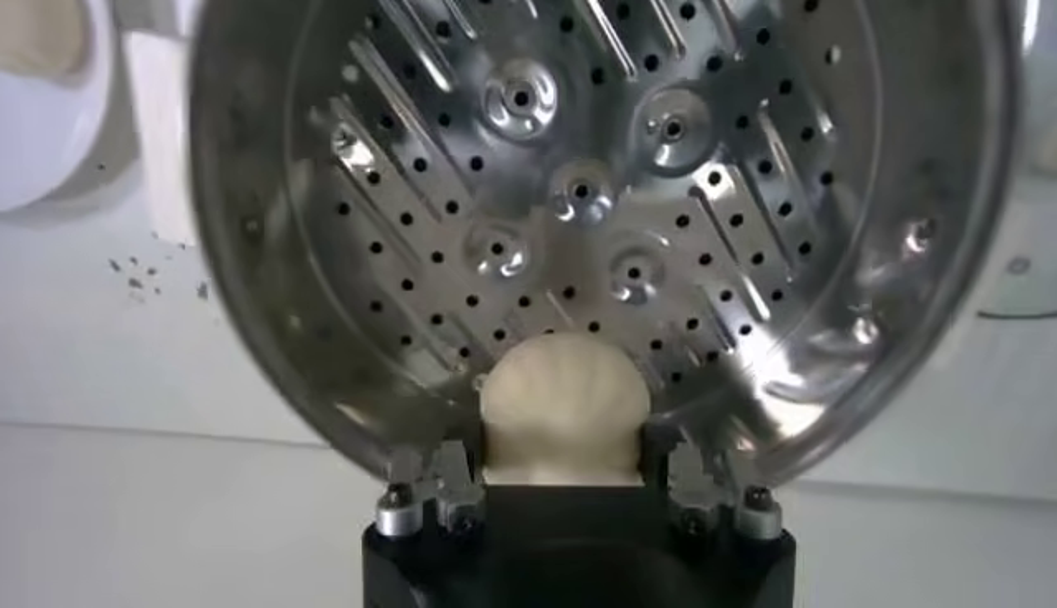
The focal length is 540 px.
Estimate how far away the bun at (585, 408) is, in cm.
23.2
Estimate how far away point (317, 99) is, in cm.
24.3
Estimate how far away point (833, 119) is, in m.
0.253
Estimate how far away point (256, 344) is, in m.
0.213
